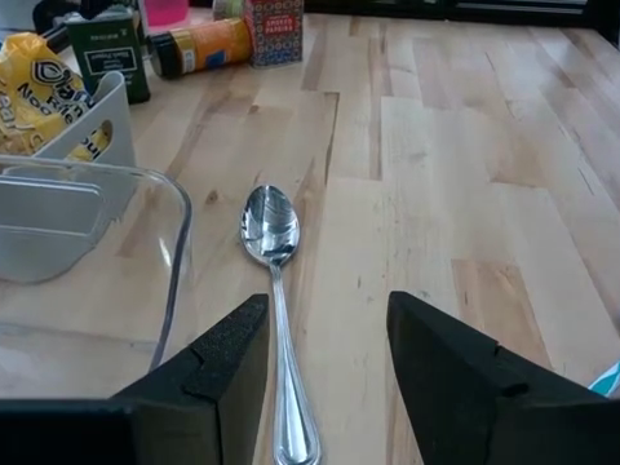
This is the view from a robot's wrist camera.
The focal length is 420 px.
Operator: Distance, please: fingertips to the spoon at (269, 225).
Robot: My estimate: 6 in.
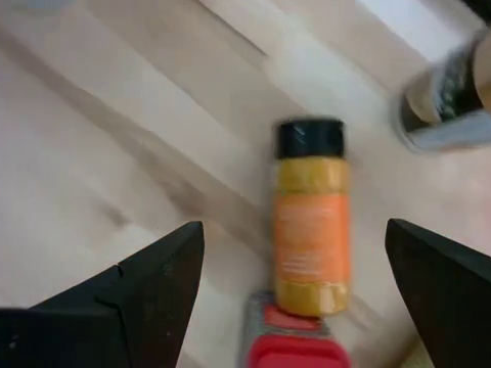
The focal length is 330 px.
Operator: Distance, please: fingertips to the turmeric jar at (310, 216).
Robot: My estimate: 3 in.
